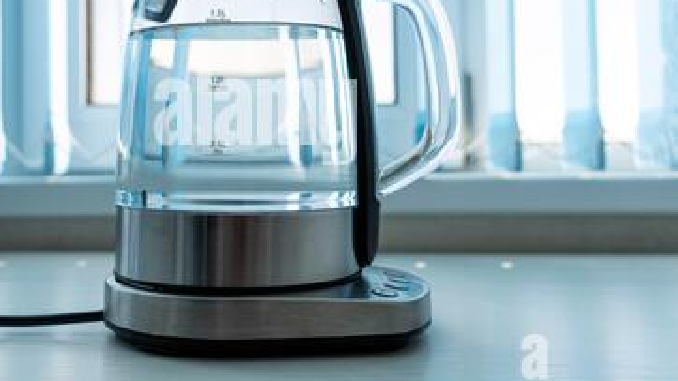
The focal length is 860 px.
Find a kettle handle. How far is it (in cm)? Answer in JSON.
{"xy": [434, 76], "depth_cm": 53.8}
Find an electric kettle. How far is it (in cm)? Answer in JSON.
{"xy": [263, 143], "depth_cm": 54.3}
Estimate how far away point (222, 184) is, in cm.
57.2
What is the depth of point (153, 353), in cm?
46.8
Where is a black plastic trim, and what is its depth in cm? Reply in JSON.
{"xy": [365, 104], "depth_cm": 50.3}
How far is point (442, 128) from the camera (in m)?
0.53
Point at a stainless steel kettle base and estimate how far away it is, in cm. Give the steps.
Position in the image: (275, 316)
Opposite edges: (109, 323), (429, 312)
Size in the image = √((429 - 109)² + (323 - 312)²) = 320 px
True size ≈ 16.9 cm
Depth = focal length × true size / size in the image = 860 × 16.9 / 320 = 45.4 cm
